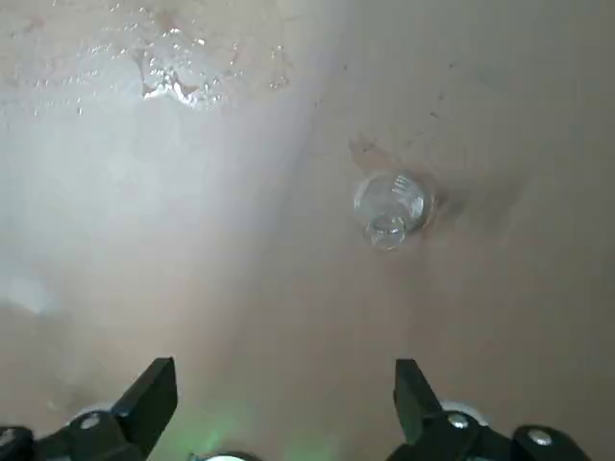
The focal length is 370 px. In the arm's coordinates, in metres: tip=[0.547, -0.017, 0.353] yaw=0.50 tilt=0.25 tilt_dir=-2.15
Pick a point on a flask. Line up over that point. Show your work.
Flask: at (392, 206)
Where the gripper would land: (361, 212)
Offset right in the image ≈ 0.040 m
Offset up in the image ≈ 0.008 m
Image right, in the arm's axes = (cos(yaw), sin(yaw)) = (cos(0.50), sin(0.50)) = (0.878, 0.479)
Image up, in the arm's axes = (-sin(yaw), cos(yaw)) = (-0.479, 0.878)
Move = offset right × image right + offset up × image up = 0.040 × (0.878, 0.479) + 0.008 × (-0.479, 0.878) = (0.031, 0.026) m
Target = tip + move = (0.547, -0.017) + (0.031, 0.026) = (0.578, 0.009) m
Distance to move = √(0.031² + 0.026²) = 0.040 m
Lined up before moving (within 0.02 m)? 0.040 ≥ 0.02, so no
